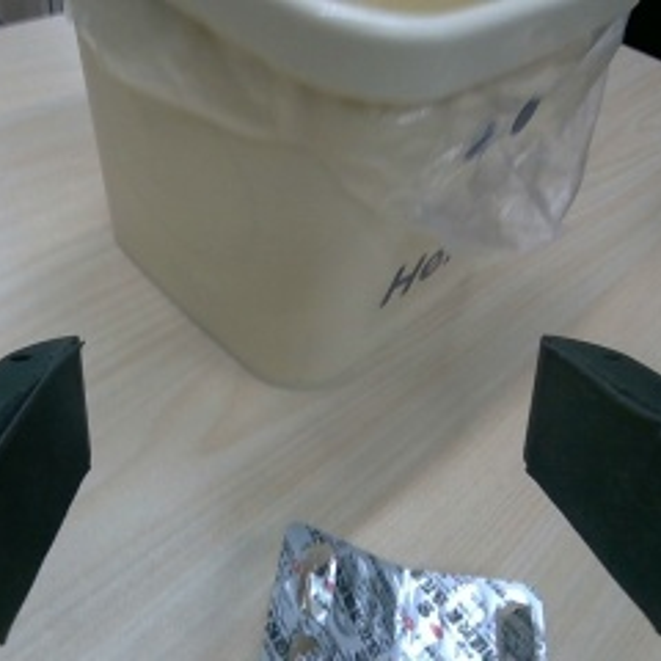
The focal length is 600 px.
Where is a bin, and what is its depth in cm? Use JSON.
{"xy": [287, 207], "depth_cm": 17.4}
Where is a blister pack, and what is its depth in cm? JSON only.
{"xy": [397, 615], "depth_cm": 18.6}
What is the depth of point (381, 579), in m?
0.191
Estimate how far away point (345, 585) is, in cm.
18.2
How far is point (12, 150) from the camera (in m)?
0.329
